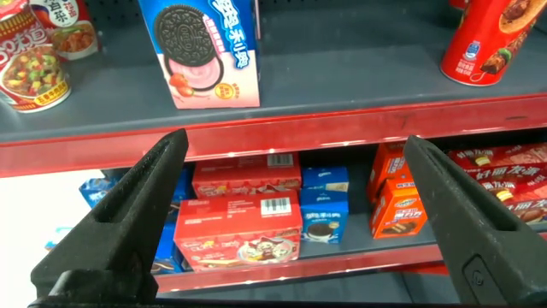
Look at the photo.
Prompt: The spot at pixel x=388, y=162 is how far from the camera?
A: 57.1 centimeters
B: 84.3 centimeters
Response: A

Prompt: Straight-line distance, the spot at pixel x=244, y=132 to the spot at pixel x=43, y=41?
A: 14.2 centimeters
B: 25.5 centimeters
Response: B

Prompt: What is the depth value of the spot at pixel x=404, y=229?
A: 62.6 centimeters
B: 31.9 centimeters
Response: A

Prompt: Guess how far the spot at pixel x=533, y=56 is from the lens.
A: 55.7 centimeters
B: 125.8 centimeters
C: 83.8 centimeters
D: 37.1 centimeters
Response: D

